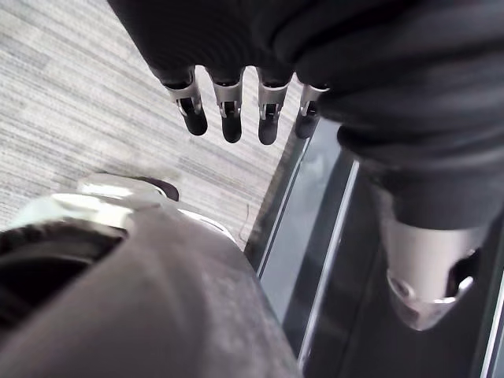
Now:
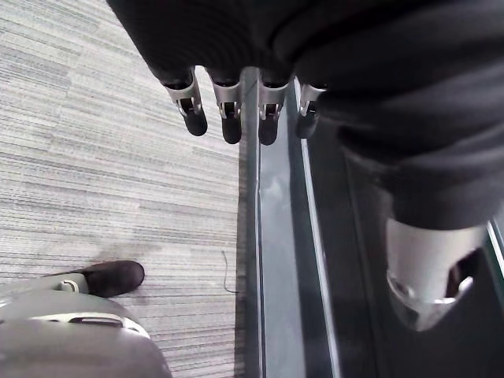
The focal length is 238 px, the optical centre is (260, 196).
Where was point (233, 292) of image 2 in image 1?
[245, 242]
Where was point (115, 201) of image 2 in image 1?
[171, 127]
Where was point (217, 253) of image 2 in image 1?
[243, 204]
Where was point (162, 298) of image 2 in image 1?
hidden
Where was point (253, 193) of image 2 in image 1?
[294, 162]
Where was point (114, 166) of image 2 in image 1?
hidden
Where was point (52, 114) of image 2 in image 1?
hidden
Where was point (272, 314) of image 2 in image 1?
[271, 273]
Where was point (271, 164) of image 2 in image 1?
[322, 141]
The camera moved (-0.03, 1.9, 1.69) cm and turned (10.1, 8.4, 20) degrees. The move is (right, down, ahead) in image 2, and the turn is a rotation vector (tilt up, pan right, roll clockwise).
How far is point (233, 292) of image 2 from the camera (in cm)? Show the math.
Same point in image 1: (245, 242)
Lens distortion: small
Corrected for the turn = (245, 242) rotated by (-10.1, -8.4, -20) degrees = (234, 297)
Parallax in y = 297 - 292 = 5 px, too small to triangulate
Depth by eye ≈ 60.0 cm
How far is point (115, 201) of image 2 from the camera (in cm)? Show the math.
Same point in image 1: (171, 127)
Lens distortion: small
Corrected for the turn = (171, 127) rotated by (-10.1, -8.4, -20) degrees = (120, 209)
Parallax in y = 209 - 201 = 8 px, too small to triangulate
Depth by eye ≈ 53.2 cm
